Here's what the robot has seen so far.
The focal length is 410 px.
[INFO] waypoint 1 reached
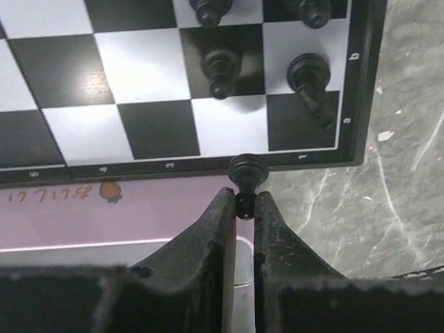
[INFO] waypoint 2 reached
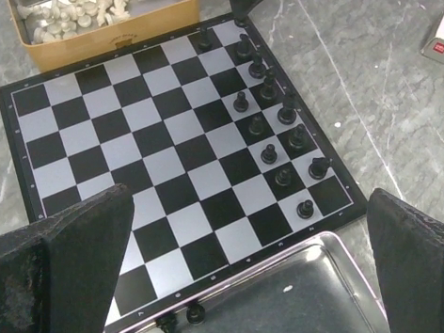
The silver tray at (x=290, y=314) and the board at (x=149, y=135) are 212 mm apart.
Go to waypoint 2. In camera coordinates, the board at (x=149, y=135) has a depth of 408 mm.
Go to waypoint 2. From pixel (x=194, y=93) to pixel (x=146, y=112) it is 53 mm.
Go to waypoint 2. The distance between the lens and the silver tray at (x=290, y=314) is 348 mm.
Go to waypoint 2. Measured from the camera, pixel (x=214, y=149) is 400 mm away.
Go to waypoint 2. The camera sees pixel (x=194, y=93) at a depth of 428 mm.
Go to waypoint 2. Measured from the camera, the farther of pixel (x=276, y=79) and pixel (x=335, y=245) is pixel (x=276, y=79).
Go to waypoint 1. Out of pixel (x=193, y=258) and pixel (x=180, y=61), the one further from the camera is pixel (x=180, y=61).
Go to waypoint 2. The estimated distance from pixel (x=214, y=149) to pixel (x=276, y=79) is 107 mm.
